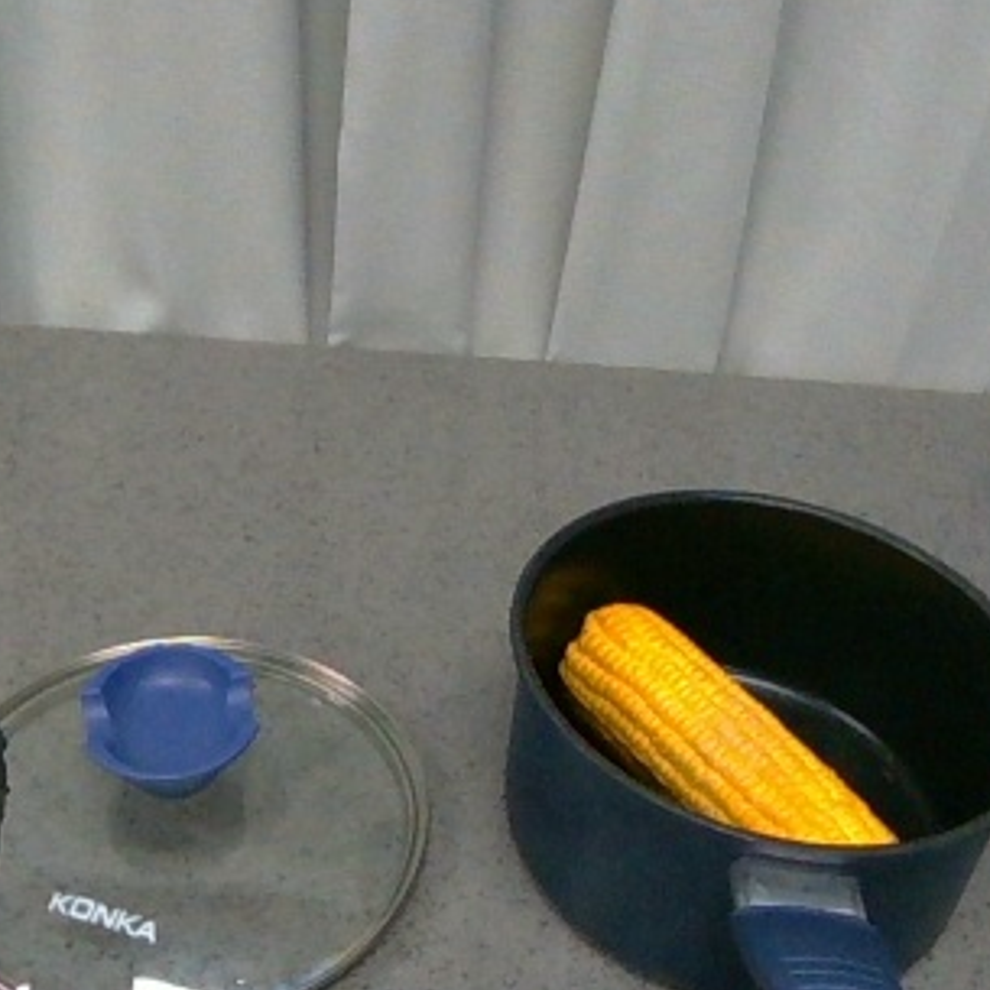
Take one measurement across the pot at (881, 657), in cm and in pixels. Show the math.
Actual span: about 13.4 cm
Edge pixels: (515, 831), (955, 902)
Span in pixels = sqrt((955 - 515)^2 + (902 - 831)^2) = 446 px
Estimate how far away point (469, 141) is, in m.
0.663
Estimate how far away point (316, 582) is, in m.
0.560
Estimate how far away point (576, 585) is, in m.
0.461
